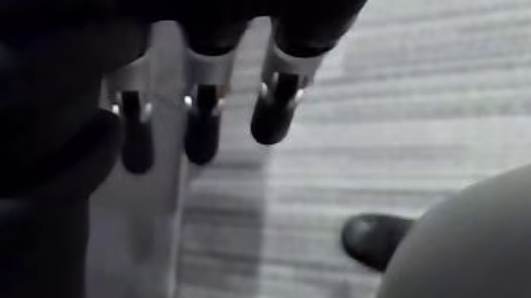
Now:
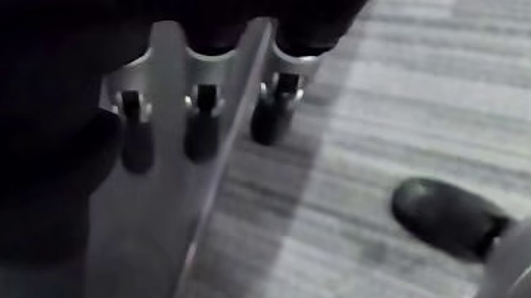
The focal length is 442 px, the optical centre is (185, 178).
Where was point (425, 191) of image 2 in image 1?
[368, 225]
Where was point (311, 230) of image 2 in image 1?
[279, 284]
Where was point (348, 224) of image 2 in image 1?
[310, 271]
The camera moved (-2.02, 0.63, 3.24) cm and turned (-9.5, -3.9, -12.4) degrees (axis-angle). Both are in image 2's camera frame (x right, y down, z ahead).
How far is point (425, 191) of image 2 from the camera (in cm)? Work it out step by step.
Match in image 1: (368, 225)
Lens distortion: small
With the camera's turn undone = (368, 225) rotated by (9.5, 3.9, 12.4) degrees = (395, 195)
Parallax in x = 395 - 425 = -30 px
Pixels from centre = 395 - 185 = 210 px
Depth = (focal length × move right - pixels from centre × move ahead) / parallax = (442 × (-2.02) - 210 × 3.24) / (-30) = (-892.84 - 680.4) / (-30) = -1573.24 / (-30) = 52.4 cm
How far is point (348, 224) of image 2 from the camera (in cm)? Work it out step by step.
Match in image 1: (310, 271)
Lens distortion: small
With the camera's turn undone = (310, 271) rotated by (9.5, 3.9, 12.4) degrees = (324, 226)
Parallax in x = 324 - 348 = -24 px
Pixels from centre = 324 - 185 = 139 px
Depth = (focal length × move right - pixels from centre × move ahead) / parallax = (442 × (-2.02) - 139 × 3.24) / (-24) = (-892.84 - 450.36) / (-24) = -1343.2 / (-24) = 56.0 cm
